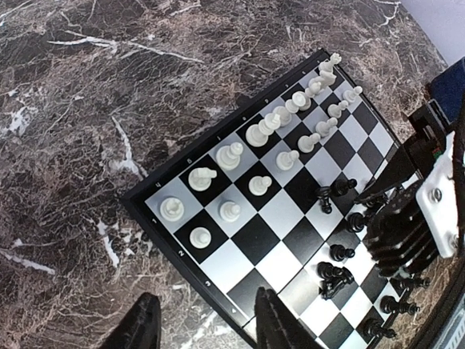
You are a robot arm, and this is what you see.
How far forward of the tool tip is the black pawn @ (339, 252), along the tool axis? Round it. 10 centimetres
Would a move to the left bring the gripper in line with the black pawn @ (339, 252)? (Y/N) N
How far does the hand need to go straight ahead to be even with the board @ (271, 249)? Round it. 10 centimetres
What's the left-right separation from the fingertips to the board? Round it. 5 centimetres right
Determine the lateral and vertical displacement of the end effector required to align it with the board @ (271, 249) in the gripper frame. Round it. 5 centimetres right, then 7 centimetres down
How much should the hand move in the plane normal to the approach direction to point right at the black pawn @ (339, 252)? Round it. 12 centimetres right, then 8 centimetres down
